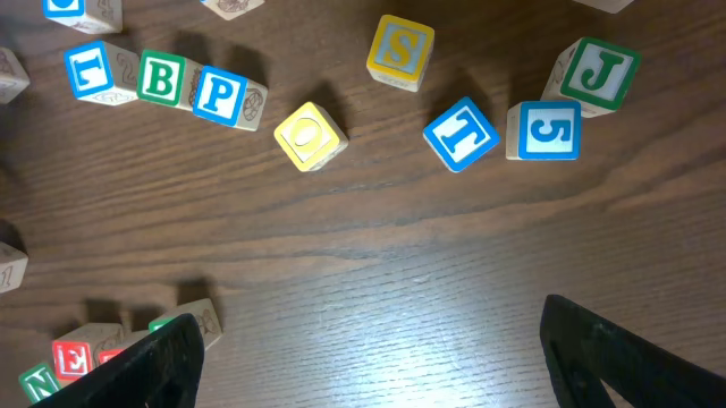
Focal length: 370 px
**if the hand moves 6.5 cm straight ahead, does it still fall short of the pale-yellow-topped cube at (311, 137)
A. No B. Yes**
B

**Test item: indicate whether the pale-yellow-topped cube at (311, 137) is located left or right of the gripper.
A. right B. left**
B

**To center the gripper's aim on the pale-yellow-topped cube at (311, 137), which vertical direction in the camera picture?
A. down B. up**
B

